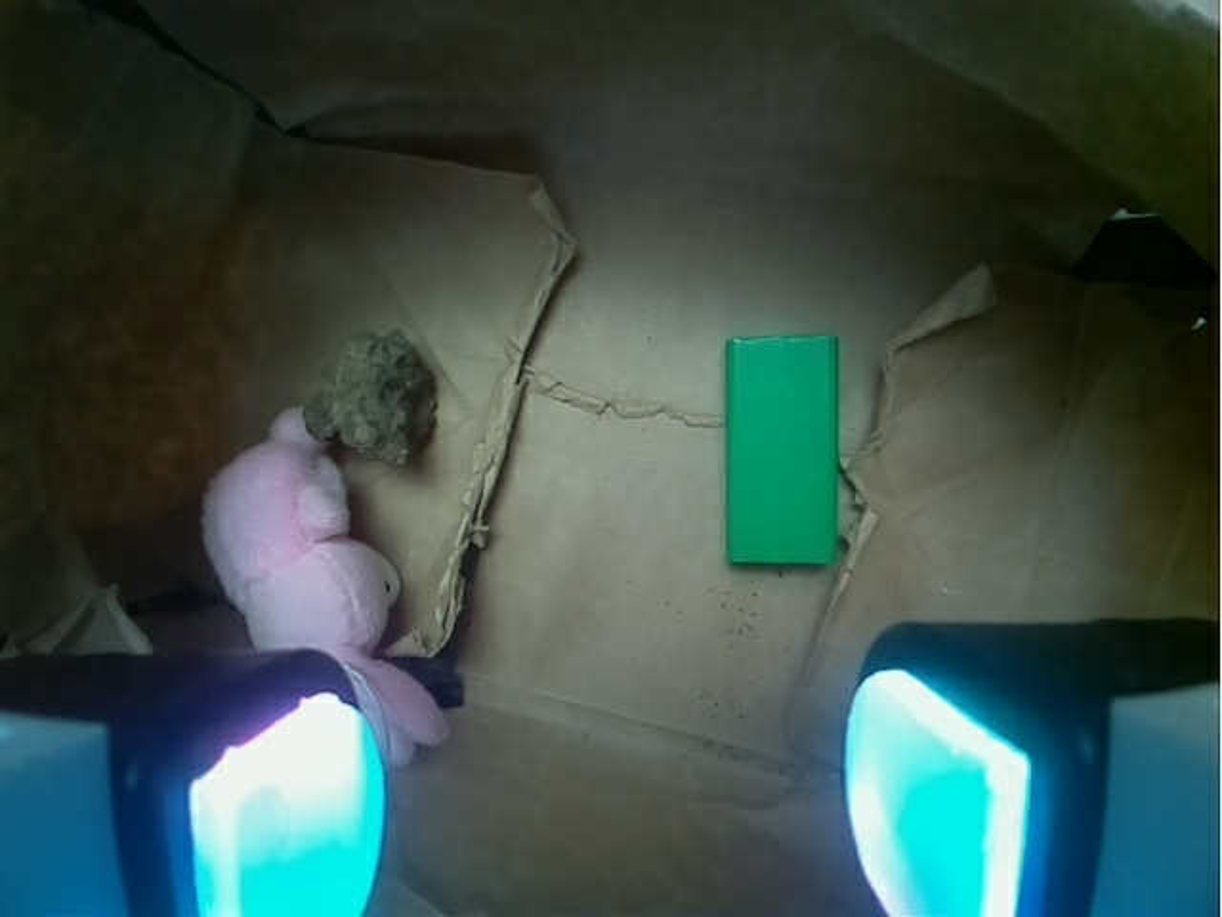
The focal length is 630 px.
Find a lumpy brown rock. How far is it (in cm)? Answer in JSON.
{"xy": [375, 396], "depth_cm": 16.1}
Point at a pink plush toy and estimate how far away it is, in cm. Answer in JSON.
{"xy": [306, 554], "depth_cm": 14.9}
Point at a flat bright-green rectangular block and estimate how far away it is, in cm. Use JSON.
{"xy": [781, 451], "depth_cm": 16.6}
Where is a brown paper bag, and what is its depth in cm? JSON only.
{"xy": [631, 574], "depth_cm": 17.5}
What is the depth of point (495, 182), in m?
0.18
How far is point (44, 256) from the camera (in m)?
0.13
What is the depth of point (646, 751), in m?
0.17
